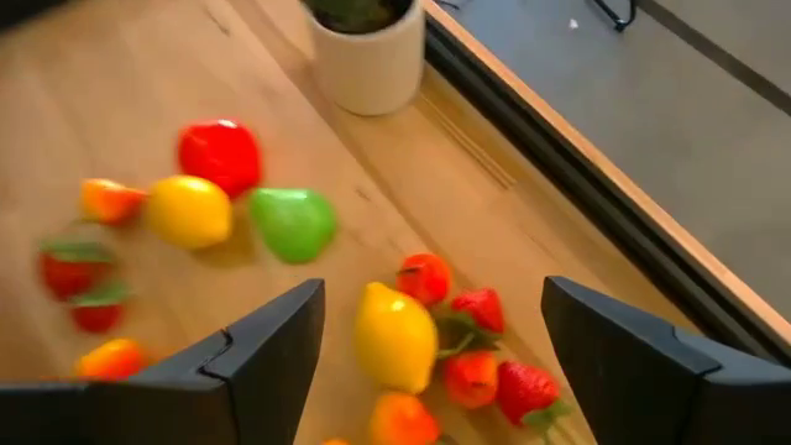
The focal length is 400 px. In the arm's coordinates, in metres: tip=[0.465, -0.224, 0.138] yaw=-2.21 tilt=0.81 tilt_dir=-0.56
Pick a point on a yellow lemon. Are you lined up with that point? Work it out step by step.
Yellow lemon: pixel (396, 326)
Spot straight below the gripper: (440, 351)
Gap right in the image ~ -0.023 m
Gap up in the image ~ 0.010 m
Image right, in the arm's axes = (cos(yaw), sin(yaw)) = (cos(-2.21), sin(-2.21)) = (-0.597, -0.803)
Image up, in the arm's axes = (-sin(yaw), cos(yaw)) = (0.803, -0.597)
Move = gap right * image right + gap up * image up = -0.023 * (-0.597, -0.803) + 0.010 * (0.803, -0.597) = (0.022, 0.012) m
Goal = tip + move = (0.465, -0.224) + (0.022, 0.012) = (0.487, -0.212) m
Length of the move = sqrt(0.022**2 + 0.012**2) = 0.025 m
Lined up (within 0.02 m)? 0.025 >= 0.02, so no
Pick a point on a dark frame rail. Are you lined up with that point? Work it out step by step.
Dark frame rail: pixel (556, 148)
Spot straight below the gripper: (440, 351)
Gap right in the image ~ 0.082 m
Gap up in the image ~ 0.131 m
Image right, in the arm's axes = (cos(yaw), sin(yaw)) = (cos(-2.21), sin(-2.21)) = (-0.597, -0.803)
Image up, in the arm's axes = (-sin(yaw), cos(yaw)) = (0.803, -0.597)
Move = gap right * image right + gap up * image up = 0.082 * (-0.597, -0.803) + 0.131 * (0.803, -0.597) = (0.056, -0.144) m
Goal = tip + move = (0.465, -0.224) + (0.056, -0.144) = (0.521, -0.368) m
Length of the move = sqrt(0.056**2 + (-0.144)**2) = 0.155 m
Lined up (within 0.02 m)? 0.155 >= 0.02, so no
